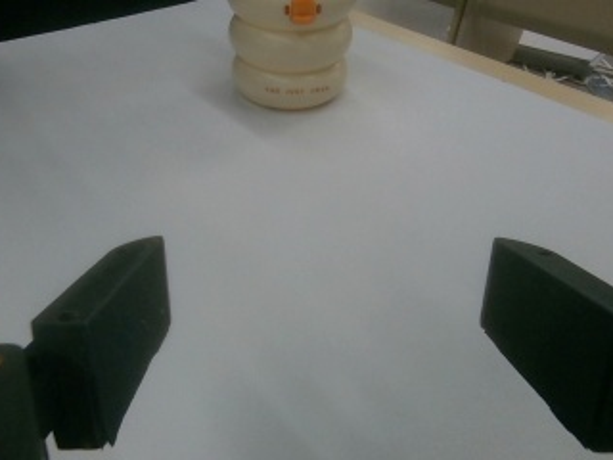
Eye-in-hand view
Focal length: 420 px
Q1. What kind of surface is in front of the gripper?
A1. A smooth, flat, pale tabletop

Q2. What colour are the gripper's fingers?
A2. Dark, nearly black

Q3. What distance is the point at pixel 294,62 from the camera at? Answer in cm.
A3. 32

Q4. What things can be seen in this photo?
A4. A ringed, rounded object with small lettering near its base and two gripper fingers are in view.

